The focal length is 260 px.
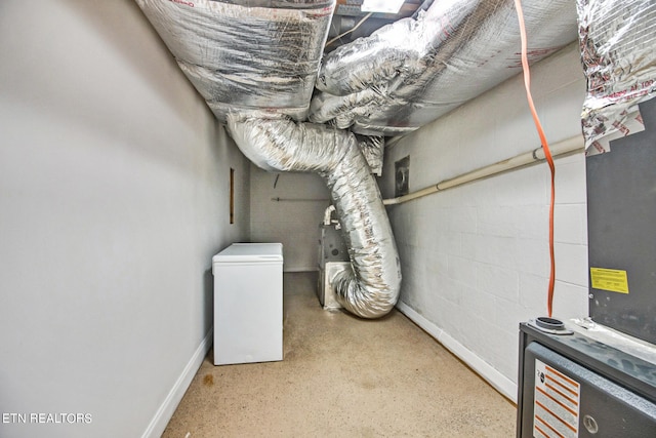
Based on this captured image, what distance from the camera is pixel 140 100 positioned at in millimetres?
1077

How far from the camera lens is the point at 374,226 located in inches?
94.3

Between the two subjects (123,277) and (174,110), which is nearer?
(123,277)

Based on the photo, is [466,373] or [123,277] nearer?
[123,277]

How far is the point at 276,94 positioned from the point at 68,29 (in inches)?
40.1

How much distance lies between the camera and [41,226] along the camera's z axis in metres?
0.66

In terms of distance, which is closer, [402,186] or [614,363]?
[614,363]

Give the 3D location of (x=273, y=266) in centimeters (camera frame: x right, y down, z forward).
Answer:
(-40, 34, 185)

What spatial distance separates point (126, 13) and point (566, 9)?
1.65 meters

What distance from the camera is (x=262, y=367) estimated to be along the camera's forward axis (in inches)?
70.1

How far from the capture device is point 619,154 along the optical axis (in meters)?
0.58

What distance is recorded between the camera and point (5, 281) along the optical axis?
0.58m

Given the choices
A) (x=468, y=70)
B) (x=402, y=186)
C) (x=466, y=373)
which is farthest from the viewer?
(x=402, y=186)

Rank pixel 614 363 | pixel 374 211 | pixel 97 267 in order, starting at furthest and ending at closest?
pixel 374 211, pixel 97 267, pixel 614 363

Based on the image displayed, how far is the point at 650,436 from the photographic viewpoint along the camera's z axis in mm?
422

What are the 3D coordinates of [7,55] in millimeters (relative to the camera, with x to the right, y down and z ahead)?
(-729, -371, 582)

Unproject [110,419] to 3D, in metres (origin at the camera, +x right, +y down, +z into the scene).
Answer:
(-0.76, 0.69, 0.89)

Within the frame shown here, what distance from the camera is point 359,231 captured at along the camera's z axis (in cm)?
241

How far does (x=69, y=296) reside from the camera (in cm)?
73

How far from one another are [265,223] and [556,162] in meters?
3.81

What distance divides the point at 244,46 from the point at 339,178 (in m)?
1.40

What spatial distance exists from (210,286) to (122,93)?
4.84 ft

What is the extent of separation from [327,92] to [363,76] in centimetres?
40
